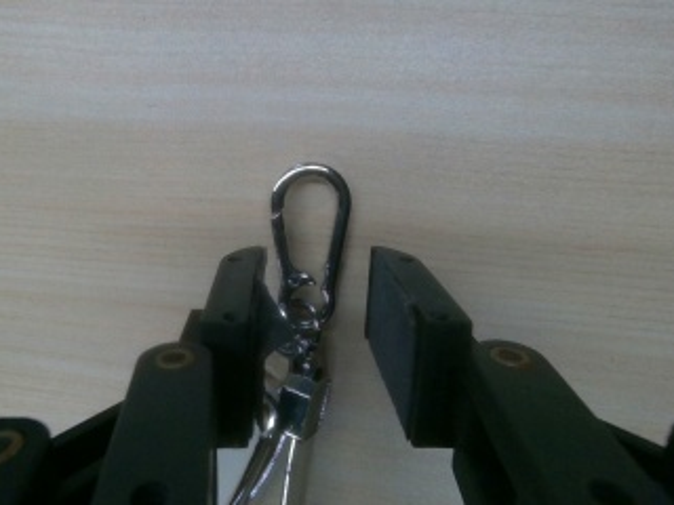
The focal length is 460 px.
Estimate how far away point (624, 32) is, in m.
0.106
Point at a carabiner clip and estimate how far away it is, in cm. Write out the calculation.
Pixel: (300, 310)
Edge pixels: (311, 165), (311, 329)
Apparent size = 329 - 165 = 164 px
Physical size ≈ 4.6 cm
Distance from the camera = focal length × physical size / apparent size = 460 × 4.6 / 164 = 12.9 cm
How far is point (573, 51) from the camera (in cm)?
10.9
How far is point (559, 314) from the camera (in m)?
0.122
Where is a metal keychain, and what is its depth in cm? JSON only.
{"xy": [295, 388], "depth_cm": 12.2}
